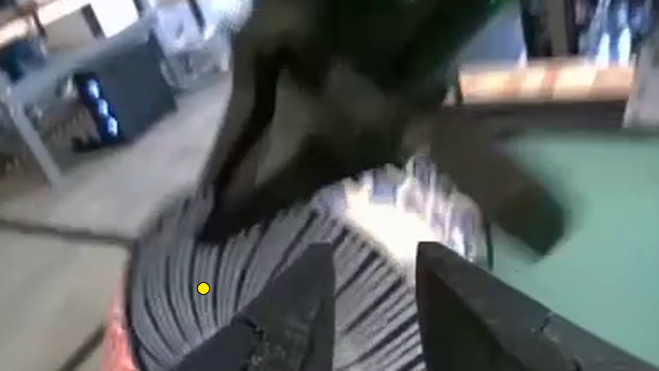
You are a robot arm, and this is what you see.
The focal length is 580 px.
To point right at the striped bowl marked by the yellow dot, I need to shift 2.2 inches to the left and 2.6 inches down.
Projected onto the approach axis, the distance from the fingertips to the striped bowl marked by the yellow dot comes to 3.9 inches.
